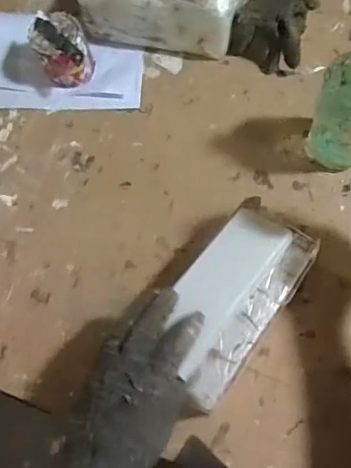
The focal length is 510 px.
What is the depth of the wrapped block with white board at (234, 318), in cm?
50.4
